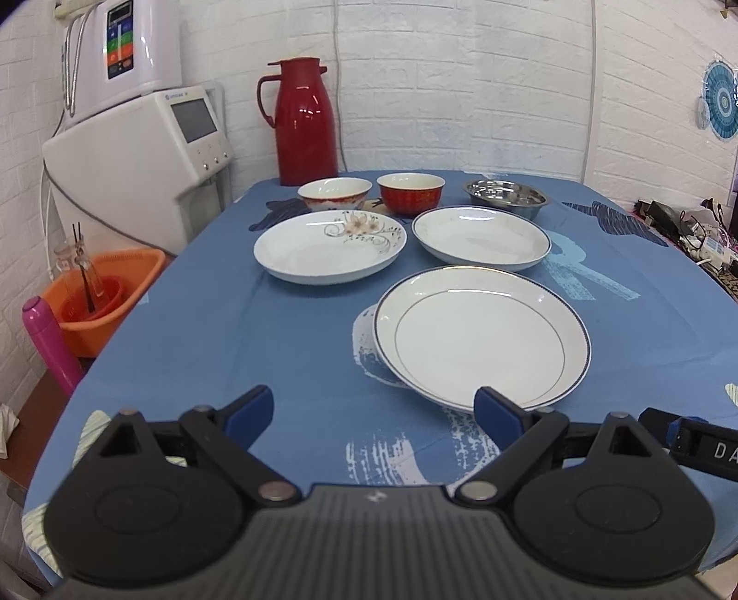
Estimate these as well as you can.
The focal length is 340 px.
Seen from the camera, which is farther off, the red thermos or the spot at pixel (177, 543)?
the red thermos
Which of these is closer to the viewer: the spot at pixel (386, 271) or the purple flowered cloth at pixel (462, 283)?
not found
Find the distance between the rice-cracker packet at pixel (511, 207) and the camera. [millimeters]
rice-cracker packet not visible
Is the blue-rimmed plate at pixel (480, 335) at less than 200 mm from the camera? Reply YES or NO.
NO
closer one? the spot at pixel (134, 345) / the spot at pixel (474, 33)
the spot at pixel (134, 345)
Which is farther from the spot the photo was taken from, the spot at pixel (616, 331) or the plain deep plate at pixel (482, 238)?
the plain deep plate at pixel (482, 238)
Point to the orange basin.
(140, 272)
